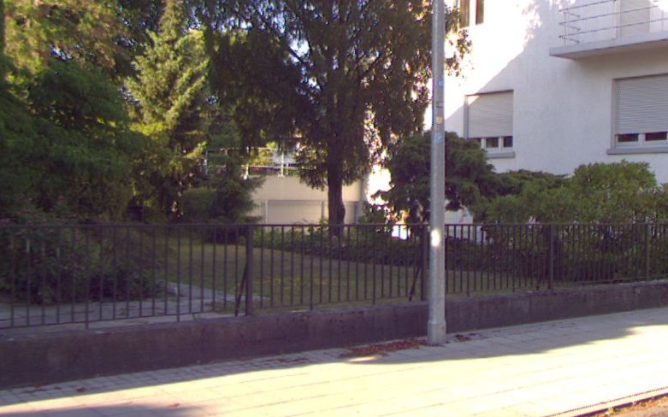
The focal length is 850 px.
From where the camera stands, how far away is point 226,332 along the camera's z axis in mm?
6972

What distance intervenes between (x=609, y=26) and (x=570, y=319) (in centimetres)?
1223

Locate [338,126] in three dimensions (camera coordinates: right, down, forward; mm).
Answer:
(90, -1537, 16403)

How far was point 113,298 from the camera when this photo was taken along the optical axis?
995 centimetres

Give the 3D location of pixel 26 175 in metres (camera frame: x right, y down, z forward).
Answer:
(-3.78, -0.39, 10.55)

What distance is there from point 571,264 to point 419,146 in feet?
10.9

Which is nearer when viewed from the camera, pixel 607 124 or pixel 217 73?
pixel 217 73

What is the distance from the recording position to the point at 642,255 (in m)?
12.1

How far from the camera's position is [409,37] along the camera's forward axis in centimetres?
1472

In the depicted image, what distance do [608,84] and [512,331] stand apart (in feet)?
42.1

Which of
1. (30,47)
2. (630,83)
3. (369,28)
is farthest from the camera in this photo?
(30,47)

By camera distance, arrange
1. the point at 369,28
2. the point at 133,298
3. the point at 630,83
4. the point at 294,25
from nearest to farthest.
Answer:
the point at 133,298 < the point at 369,28 < the point at 294,25 < the point at 630,83

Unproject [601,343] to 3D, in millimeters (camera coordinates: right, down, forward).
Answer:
(2616, 1268, 8239)

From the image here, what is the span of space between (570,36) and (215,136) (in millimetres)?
9022

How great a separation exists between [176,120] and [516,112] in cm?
957

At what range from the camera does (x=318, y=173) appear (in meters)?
17.7

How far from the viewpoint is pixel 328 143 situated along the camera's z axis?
16.2 meters

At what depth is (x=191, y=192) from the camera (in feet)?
71.2

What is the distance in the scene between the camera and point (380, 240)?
609 inches

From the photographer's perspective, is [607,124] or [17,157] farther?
[607,124]

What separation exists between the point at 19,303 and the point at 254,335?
138 inches

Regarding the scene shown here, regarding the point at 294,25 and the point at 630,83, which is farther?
the point at 630,83

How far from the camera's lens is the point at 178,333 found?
22.0ft
